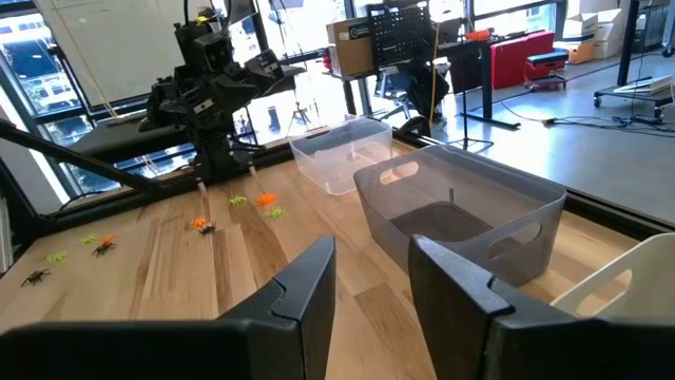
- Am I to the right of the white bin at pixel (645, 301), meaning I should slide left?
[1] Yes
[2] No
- 2
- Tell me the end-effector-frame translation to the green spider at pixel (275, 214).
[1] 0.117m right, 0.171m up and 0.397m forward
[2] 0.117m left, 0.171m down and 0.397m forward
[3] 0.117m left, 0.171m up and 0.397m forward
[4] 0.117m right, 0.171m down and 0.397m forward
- 2
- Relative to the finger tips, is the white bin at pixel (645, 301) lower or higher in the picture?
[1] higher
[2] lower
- 2
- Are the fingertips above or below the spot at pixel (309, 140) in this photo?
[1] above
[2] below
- 2
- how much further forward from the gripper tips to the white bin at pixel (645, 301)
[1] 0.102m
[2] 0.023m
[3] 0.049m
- 1
